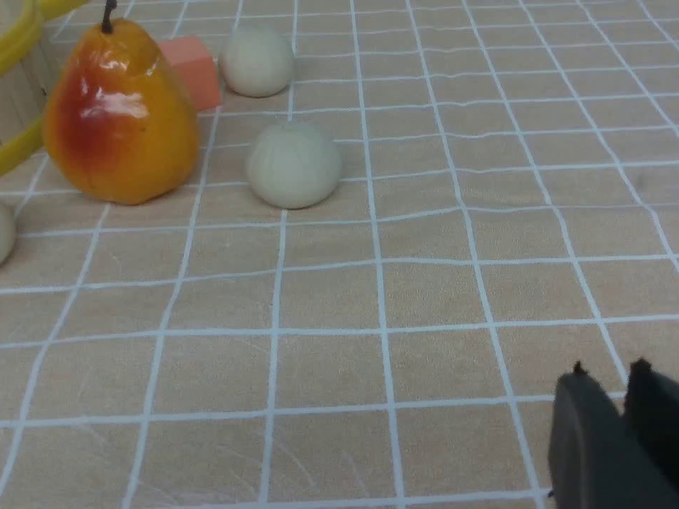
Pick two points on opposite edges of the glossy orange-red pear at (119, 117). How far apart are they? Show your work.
Actual span ≈ 8.0 cm
Edge pixels: (64, 174), (170, 65)
Apparent span = sqrt((170 - 64)^2 + (174 - 65)^2) = 152 px
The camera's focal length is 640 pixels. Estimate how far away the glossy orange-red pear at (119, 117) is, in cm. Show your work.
Depth = focal length * actual span / apparent span = 640 * 8.0 / 152 = 33.7 cm
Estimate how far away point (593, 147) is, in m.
0.39
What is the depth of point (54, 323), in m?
0.29
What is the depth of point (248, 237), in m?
0.34
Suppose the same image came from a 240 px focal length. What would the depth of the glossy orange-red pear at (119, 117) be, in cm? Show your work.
Depth = focal length * actual span / apparent span = 240 * 8.0 / 152 = 12.6 cm
